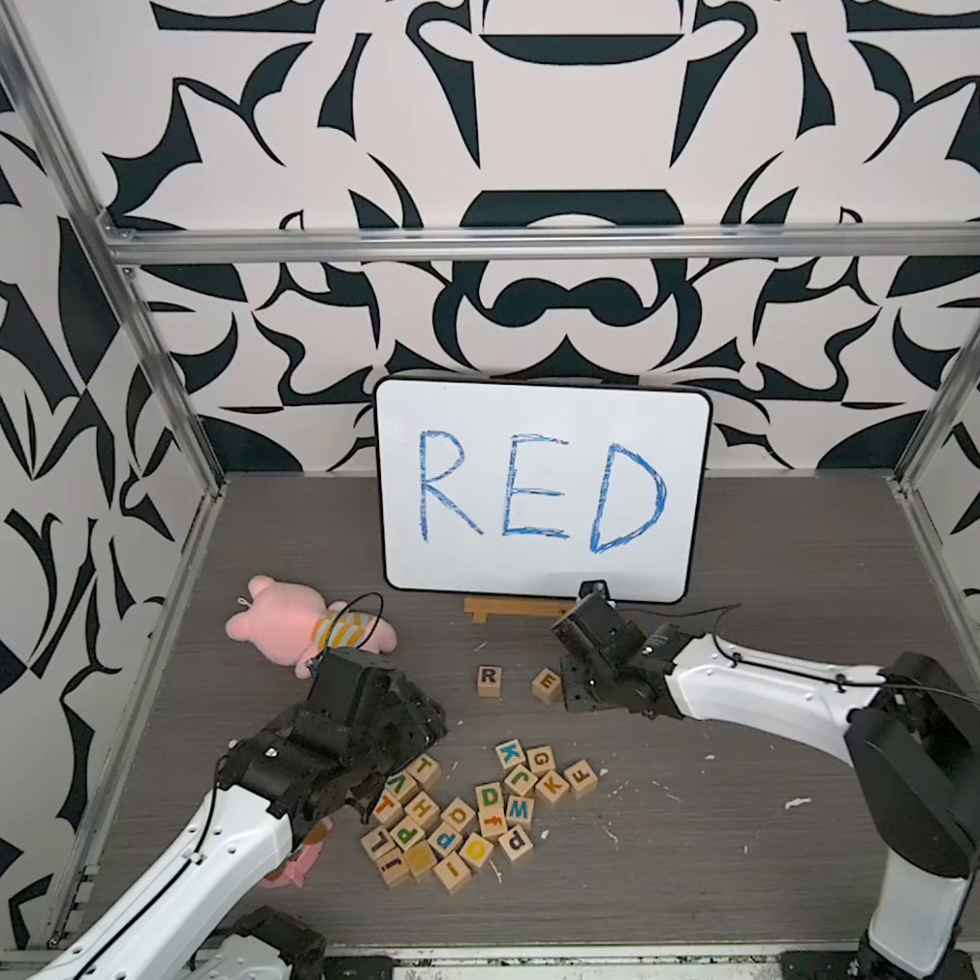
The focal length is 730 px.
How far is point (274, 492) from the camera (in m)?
1.223
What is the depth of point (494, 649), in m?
1.022
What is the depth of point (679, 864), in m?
0.848
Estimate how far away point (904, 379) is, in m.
1.138
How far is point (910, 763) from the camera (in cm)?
48.8
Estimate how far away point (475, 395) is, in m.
0.902
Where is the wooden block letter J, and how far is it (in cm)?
(520, 780), 87.6 cm
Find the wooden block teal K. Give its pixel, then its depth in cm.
(510, 752), 89.5 cm
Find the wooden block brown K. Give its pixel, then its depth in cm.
(553, 785), 86.8 cm
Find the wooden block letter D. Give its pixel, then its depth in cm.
(490, 798), 86.1 cm
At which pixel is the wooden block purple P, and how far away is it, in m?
(515, 842), 0.830 m
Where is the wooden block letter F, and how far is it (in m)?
(581, 775), 0.878 m
